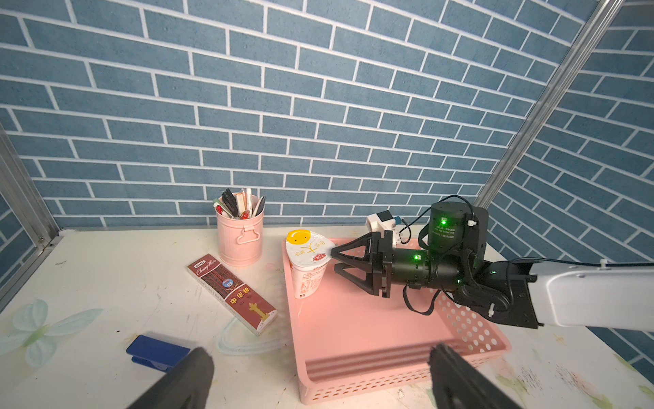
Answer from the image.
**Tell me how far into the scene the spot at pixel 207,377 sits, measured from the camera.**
Approximately 87 mm.

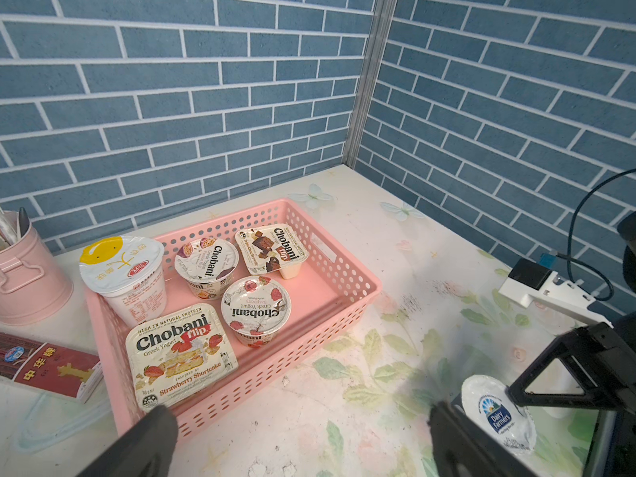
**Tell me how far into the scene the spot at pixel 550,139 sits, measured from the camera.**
Approximately 545 mm.

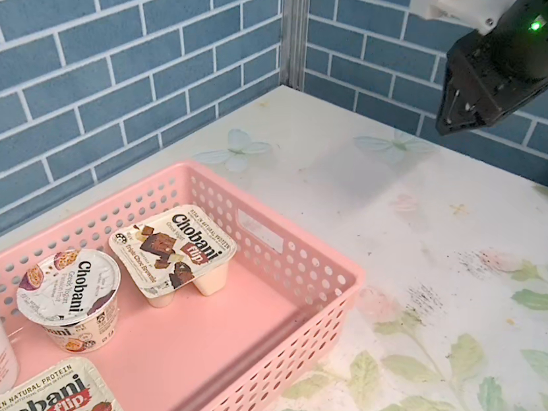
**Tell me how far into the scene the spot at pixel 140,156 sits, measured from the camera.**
Approximately 699 mm.

